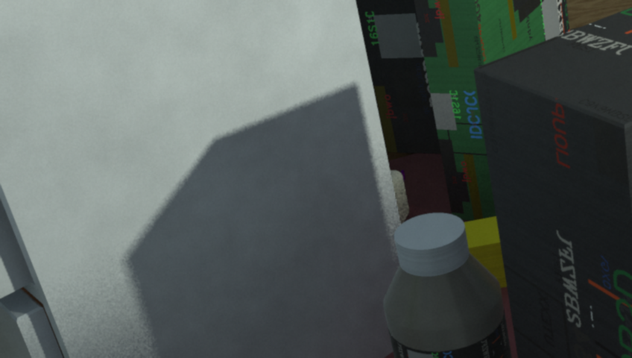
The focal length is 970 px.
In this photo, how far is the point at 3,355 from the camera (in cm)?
46.6

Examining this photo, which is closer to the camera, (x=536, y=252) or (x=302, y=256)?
(x=536, y=252)

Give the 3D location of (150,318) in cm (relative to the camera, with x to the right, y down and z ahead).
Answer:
(-7.2, 6.0, 42.2)

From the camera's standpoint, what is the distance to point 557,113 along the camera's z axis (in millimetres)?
290

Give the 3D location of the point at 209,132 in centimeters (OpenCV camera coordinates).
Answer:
(-4.6, -2.0, 41.8)

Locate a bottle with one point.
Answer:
(443, 294)

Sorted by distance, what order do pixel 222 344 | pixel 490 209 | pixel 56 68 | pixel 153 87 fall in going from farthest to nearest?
pixel 490 209 → pixel 222 344 → pixel 153 87 → pixel 56 68

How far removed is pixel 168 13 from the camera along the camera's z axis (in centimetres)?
39.3

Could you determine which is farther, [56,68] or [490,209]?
[490,209]

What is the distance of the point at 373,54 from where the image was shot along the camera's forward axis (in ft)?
2.316

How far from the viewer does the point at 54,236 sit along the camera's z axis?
15.18 inches

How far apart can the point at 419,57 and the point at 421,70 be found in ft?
0.034

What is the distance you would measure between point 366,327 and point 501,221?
171mm

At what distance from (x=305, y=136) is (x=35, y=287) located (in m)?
0.137

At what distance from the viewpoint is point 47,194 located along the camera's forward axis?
0.380 meters

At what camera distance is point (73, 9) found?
369mm

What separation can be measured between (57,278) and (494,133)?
18.4cm

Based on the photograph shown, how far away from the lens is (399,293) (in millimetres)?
412
